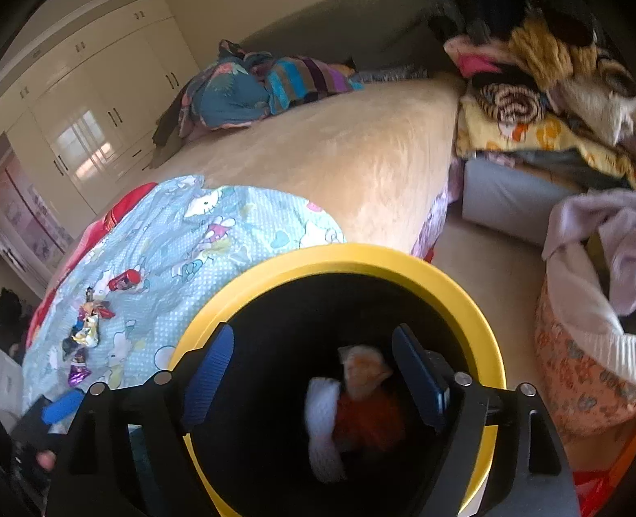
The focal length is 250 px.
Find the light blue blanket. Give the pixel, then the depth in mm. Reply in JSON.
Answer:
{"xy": [201, 248], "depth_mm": 317}

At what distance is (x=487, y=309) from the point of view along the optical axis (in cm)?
58.4

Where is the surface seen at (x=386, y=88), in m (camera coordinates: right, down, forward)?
(0.267, -0.660, 0.784)

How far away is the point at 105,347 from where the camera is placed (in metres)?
0.268

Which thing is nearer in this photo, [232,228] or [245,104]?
[232,228]

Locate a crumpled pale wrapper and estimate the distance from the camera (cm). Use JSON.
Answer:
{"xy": [362, 367], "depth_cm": 29.9}

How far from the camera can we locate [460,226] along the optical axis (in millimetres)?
807

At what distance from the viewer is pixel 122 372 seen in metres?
0.226

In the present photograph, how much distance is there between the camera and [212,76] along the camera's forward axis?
85.6 centimetres

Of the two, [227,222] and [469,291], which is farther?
[469,291]

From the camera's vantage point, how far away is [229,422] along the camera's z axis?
0.674 feet

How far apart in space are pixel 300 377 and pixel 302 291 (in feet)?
0.418

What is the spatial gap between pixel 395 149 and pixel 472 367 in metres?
0.455

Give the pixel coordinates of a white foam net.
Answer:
(321, 420)

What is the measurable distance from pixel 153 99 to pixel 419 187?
302.9 cm

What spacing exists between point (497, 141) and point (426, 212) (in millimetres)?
330

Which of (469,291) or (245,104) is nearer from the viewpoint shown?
(469,291)

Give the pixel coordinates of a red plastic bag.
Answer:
[368,416]

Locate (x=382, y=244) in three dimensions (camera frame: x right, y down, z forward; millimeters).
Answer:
(123, -28, 466)

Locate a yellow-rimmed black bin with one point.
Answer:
(470, 297)

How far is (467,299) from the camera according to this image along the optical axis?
0.505ft

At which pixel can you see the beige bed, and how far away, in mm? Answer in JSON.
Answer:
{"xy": [335, 151], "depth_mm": 463}

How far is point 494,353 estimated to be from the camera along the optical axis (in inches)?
4.81
